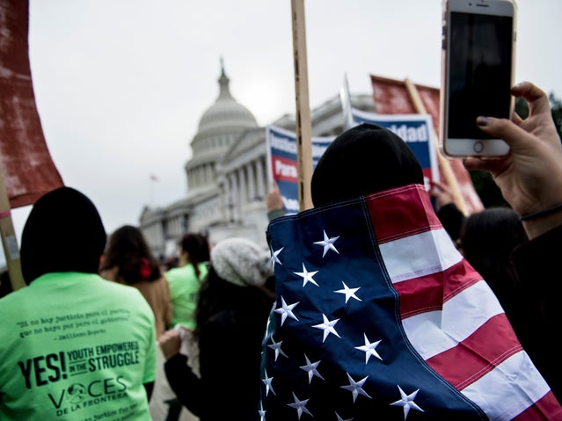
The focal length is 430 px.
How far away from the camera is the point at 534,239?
1075 mm

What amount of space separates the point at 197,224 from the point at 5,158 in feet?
231

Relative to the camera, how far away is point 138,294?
2.13 metres

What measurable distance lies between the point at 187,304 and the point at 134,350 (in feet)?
8.50

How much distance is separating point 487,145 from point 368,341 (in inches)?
23.6

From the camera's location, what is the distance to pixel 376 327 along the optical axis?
1.01m

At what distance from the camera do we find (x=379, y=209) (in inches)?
43.0

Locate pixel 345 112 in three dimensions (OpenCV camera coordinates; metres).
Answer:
(0.52, -0.80, 3.47)

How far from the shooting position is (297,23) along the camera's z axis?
68.4 inches

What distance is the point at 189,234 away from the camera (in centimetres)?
508

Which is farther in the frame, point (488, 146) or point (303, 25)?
point (303, 25)

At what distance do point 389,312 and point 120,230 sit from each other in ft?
11.0

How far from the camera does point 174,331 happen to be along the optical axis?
2.43 m

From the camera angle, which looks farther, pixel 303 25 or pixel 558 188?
pixel 303 25

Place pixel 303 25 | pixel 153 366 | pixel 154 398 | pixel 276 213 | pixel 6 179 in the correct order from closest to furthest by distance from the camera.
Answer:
pixel 303 25, pixel 153 366, pixel 6 179, pixel 276 213, pixel 154 398

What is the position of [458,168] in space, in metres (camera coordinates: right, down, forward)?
(2.48, -0.59, 5.98)

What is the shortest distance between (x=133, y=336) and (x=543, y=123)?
5.93 feet

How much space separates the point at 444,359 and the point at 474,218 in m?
1.50

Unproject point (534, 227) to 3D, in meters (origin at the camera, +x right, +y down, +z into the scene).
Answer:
(0.64, 0.04, 1.08)

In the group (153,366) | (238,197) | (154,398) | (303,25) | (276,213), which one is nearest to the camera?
(303,25)

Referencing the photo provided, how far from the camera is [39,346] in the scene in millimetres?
1704

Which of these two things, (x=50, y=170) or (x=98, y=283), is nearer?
(x=98, y=283)

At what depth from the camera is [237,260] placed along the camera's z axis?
2.40 meters
